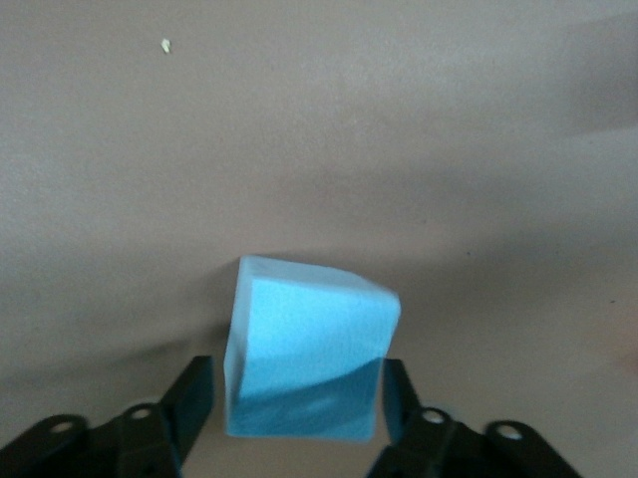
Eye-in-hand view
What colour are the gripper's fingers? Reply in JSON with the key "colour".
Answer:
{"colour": "black"}
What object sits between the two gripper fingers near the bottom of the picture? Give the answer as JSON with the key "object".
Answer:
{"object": "light blue block"}
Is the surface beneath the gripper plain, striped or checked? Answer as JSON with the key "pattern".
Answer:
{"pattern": "plain"}
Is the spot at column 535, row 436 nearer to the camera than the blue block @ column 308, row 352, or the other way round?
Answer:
the spot at column 535, row 436
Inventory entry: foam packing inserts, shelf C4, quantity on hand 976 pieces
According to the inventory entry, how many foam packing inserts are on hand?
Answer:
976 pieces
